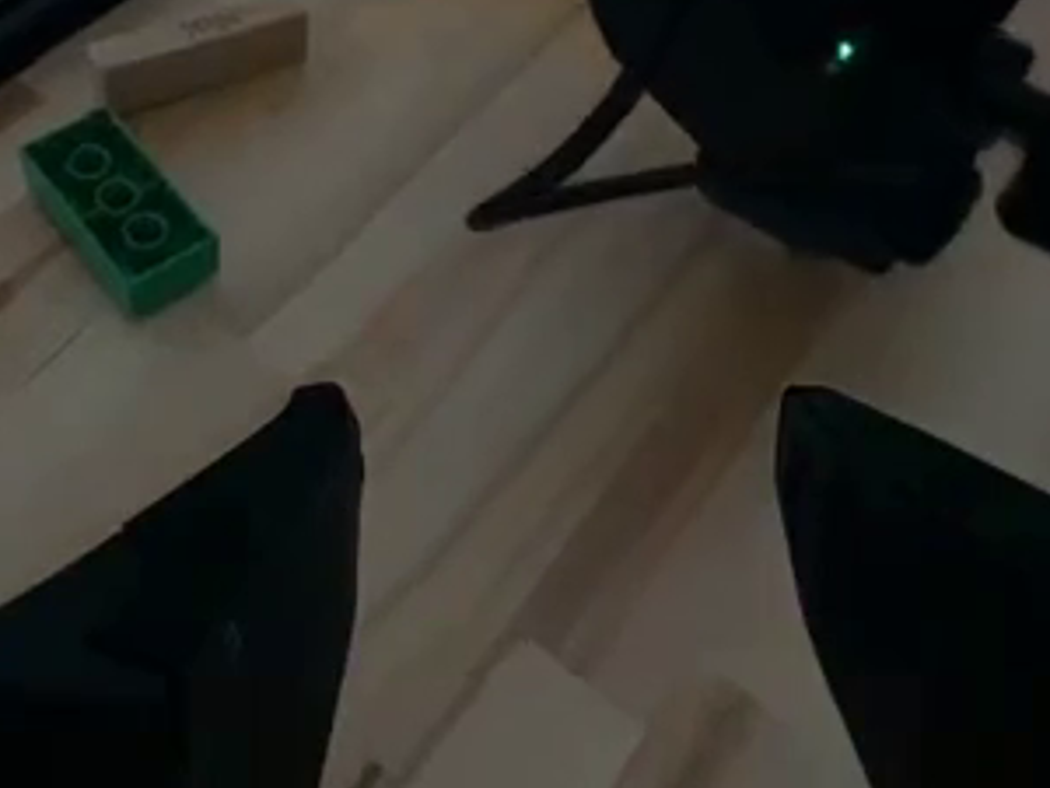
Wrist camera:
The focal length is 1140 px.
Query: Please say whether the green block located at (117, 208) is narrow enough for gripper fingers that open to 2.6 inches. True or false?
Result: true
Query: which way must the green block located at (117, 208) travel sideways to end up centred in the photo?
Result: right
